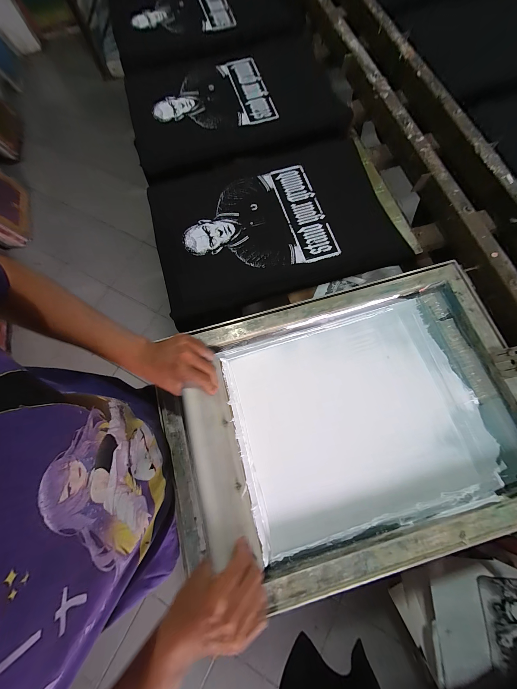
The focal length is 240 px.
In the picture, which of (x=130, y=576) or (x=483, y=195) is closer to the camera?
(x=130, y=576)

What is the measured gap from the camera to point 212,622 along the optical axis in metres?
0.265

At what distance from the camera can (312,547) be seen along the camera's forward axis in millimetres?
402

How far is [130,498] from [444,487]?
50.0 cm

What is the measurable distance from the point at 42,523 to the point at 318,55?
1.400 m

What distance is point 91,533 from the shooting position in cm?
21.9

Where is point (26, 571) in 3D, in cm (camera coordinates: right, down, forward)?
(-15.5, 15.1, 16.0)

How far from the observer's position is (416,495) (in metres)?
0.417

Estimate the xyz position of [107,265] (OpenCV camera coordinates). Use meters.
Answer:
(-1.058, -0.550, 1.676)

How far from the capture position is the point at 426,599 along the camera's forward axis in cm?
77.4

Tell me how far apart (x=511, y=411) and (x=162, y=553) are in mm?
664

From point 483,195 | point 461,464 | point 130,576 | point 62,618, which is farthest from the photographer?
point 483,195

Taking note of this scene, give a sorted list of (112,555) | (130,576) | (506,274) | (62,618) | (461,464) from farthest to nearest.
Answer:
(506,274), (461,464), (130,576), (112,555), (62,618)

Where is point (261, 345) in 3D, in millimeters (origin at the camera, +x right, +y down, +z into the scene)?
(7, 2, 507)

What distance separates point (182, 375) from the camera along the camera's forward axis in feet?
1.149

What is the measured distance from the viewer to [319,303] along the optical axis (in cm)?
50.1

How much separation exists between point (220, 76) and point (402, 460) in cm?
117.3

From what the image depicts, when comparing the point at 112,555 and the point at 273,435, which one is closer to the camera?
the point at 112,555

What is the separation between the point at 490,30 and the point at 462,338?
0.892 meters

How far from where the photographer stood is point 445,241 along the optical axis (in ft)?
2.013

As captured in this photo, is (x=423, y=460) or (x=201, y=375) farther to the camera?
(x=423, y=460)

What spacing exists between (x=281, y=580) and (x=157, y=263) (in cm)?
174.9

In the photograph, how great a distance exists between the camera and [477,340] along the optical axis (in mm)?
470
